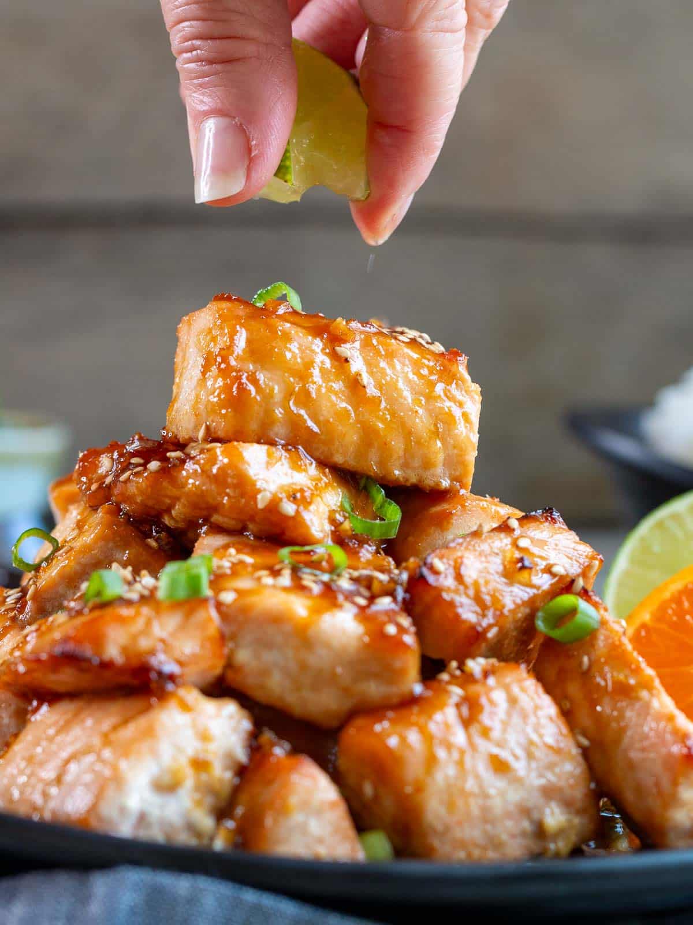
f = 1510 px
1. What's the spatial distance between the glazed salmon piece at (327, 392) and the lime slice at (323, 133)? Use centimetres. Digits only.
6.2
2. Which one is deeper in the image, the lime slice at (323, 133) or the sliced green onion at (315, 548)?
lime slice
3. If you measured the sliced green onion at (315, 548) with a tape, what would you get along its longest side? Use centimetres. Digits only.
1.1
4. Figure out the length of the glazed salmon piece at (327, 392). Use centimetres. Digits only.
5.2
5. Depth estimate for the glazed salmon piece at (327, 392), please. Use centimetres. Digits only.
25.0
